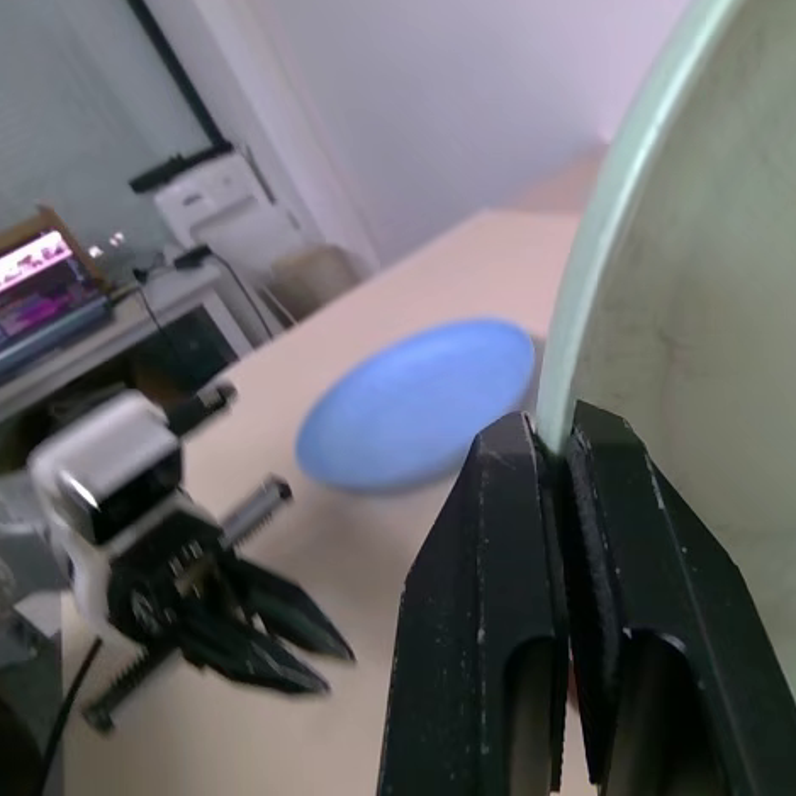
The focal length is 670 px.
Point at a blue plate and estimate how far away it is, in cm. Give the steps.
Position in the image: (350, 443)
Edge pixels: (301, 468), (533, 352)
Size in pixels = sqrt((533 - 301)^2 + (468 - 352)^2) = 259 px
Actual size ≈ 18.5 cm
Distance = focal length * actual size / size in pixels = 670 * 18.5 / 259 = 47.9 cm
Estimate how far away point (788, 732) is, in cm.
5.5
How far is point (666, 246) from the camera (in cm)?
10.4
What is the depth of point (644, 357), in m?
0.110
